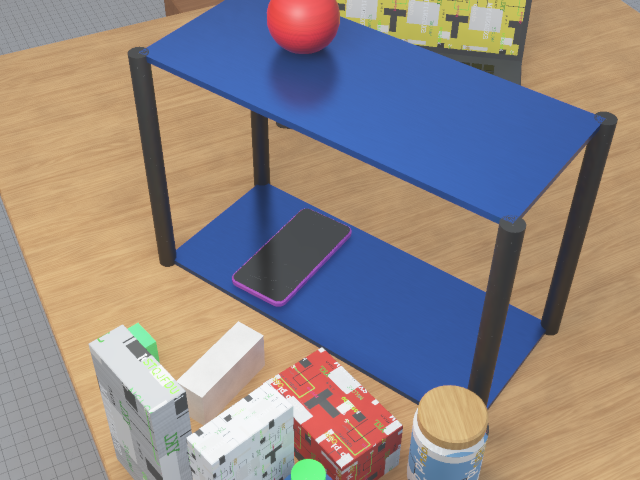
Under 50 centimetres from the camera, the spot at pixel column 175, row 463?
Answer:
no
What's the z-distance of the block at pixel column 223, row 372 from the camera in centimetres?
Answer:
96.2 centimetres
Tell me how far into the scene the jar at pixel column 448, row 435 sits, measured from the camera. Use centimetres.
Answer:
83.8 centimetres
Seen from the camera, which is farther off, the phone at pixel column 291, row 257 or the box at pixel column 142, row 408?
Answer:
the phone
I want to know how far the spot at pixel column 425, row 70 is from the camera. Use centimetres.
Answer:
92.9 centimetres
